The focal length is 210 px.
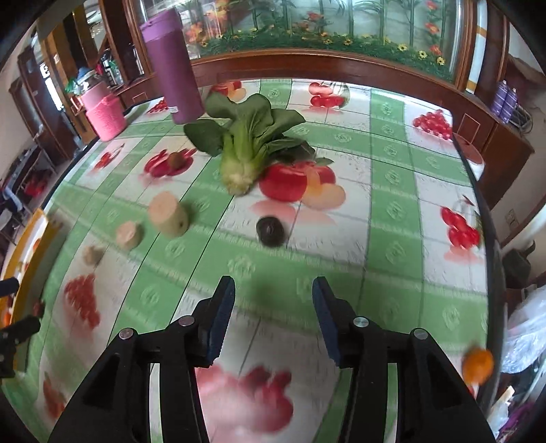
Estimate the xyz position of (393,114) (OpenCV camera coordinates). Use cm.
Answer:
(19.5, -18.0, 25.7)

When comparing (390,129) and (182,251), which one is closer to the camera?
(182,251)

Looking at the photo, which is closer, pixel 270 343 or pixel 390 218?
pixel 270 343

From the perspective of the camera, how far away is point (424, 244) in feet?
0.521

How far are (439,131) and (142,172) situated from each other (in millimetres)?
469

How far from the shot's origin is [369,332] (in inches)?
2.69

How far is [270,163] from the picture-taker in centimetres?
23.2

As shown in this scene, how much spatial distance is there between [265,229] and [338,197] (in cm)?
8.4

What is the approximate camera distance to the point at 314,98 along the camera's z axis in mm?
293

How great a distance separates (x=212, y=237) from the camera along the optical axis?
0.607 feet

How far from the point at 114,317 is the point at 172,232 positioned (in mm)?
105

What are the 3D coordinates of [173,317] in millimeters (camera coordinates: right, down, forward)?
(-79, 73, 146)

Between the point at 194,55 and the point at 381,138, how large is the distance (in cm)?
119.3

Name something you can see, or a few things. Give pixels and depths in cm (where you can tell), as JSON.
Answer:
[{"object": "dark round fruit", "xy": [270, 232], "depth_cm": 16.1}, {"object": "brownish kiwi-like fruit", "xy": [176, 159], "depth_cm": 23.3}, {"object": "purple tumbler", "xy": [171, 68], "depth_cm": 23.2}, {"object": "pink knitted sleeve", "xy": [104, 114]}, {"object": "bok choy", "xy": [246, 143], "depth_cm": 19.2}, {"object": "larger cylinder-shaped chunk", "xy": [169, 214], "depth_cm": 16.8}]

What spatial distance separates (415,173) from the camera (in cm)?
20.5

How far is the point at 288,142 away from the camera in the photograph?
0.637 feet

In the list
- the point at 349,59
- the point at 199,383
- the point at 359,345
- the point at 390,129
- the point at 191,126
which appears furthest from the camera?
the point at 349,59

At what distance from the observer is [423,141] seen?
233 mm
